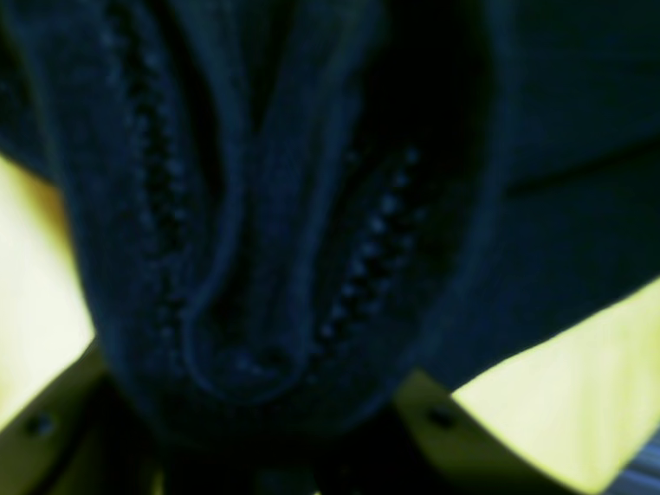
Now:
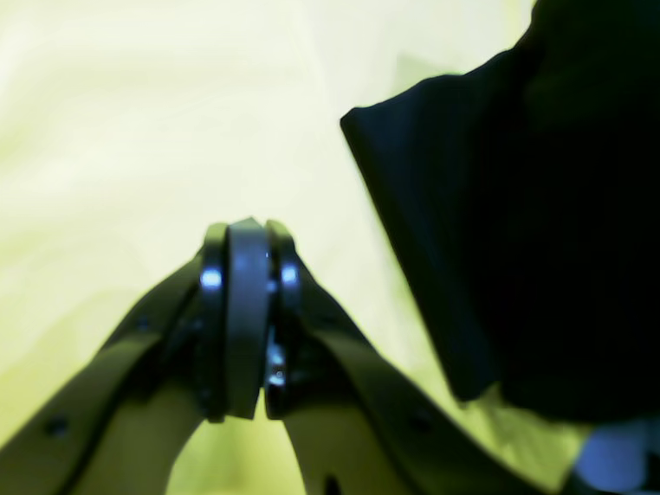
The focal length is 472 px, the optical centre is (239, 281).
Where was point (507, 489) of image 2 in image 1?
on the gripper
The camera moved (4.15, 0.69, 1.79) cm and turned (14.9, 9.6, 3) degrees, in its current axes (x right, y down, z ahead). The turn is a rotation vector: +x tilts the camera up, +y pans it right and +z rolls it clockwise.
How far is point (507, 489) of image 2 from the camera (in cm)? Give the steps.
In image 1: it moves with the camera, so can't triangulate
Depth by eye ≈ 5.5 cm
